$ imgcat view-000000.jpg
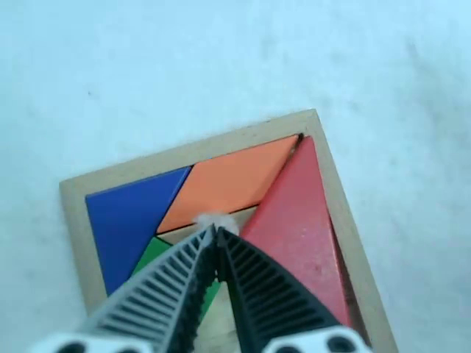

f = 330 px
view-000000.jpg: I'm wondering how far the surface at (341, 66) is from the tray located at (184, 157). about 8.0 centimetres
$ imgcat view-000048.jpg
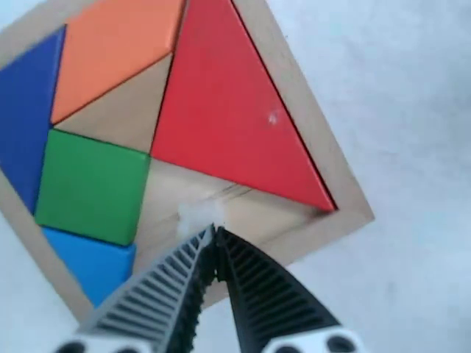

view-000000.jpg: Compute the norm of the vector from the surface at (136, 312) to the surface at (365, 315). about 9.5 centimetres
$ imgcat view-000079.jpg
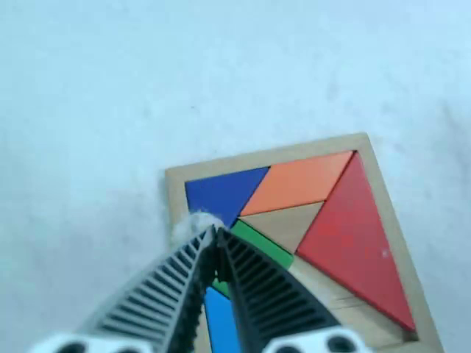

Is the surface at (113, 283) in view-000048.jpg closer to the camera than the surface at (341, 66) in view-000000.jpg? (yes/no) yes
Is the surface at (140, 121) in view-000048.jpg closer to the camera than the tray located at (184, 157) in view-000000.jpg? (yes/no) yes
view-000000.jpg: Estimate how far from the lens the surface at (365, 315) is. about 13.6 centimetres
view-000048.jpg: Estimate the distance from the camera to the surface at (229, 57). about 10.5 centimetres
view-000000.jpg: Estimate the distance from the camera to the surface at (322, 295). about 13.1 centimetres
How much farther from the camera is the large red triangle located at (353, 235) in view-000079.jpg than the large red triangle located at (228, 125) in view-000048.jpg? 5.3 centimetres
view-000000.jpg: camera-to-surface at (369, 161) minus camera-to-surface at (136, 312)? about 5.6 centimetres
